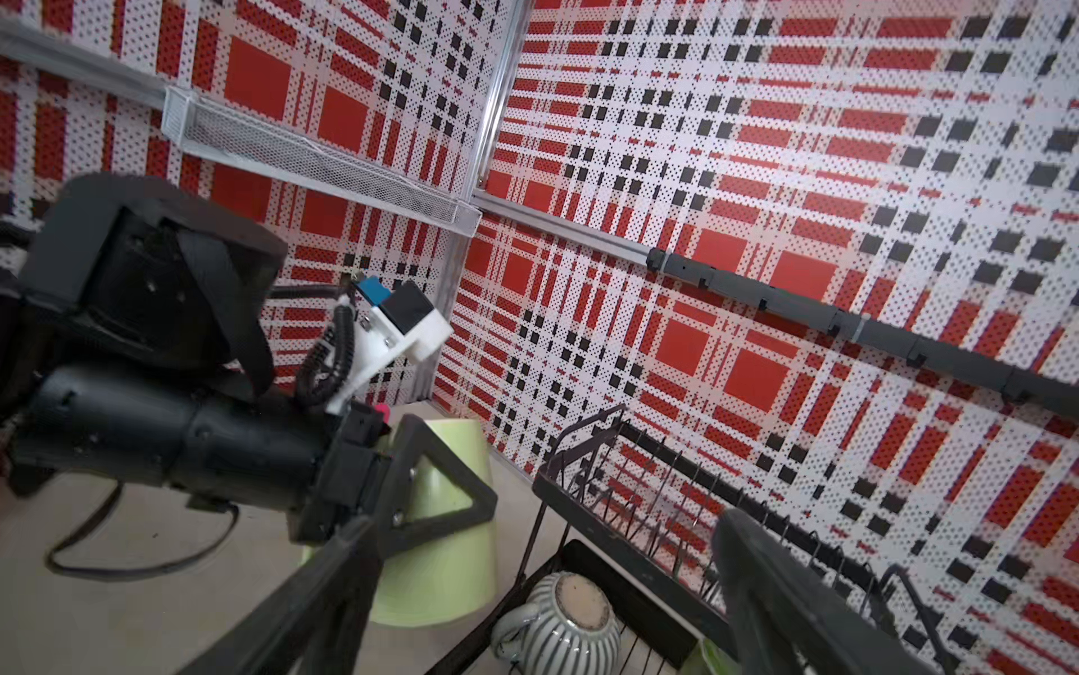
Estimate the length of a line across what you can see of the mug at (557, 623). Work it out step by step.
Physical size ≈ 12.2 cm
Endpoints: (495, 623), (616, 623)
Apparent size = 616 − 495 = 121 px
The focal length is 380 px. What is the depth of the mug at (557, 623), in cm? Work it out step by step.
Distance = focal length × physical size / apparent size = 380 × 12.2 / 121 = 38.3 cm
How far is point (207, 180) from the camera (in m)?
0.50
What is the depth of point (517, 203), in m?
0.80
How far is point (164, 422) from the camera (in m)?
0.17
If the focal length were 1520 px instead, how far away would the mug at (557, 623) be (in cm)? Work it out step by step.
Distance = focal length × physical size / apparent size = 1520 × 12.2 / 121 = 153.3 cm
